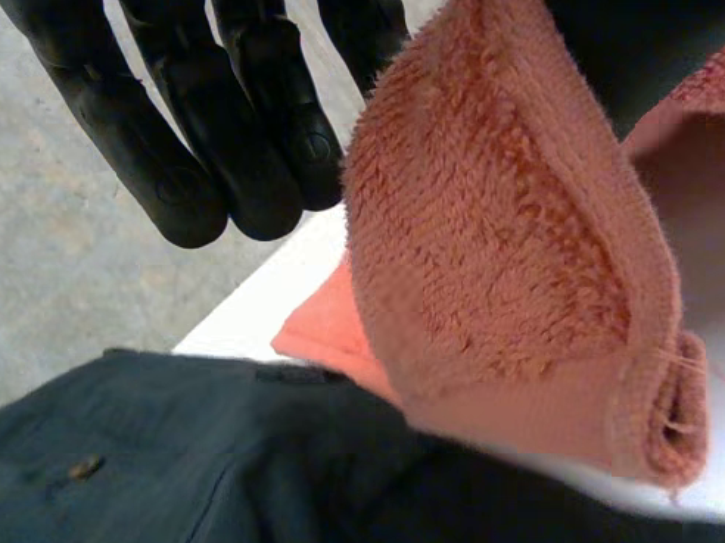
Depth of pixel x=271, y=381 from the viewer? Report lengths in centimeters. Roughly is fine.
25 centimeters.
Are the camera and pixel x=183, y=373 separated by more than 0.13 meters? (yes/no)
Yes.
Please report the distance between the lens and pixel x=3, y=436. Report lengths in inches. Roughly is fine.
12 inches.
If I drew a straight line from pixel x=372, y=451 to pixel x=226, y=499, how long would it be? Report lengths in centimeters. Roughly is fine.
7 centimeters.
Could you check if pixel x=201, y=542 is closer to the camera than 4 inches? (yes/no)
No.
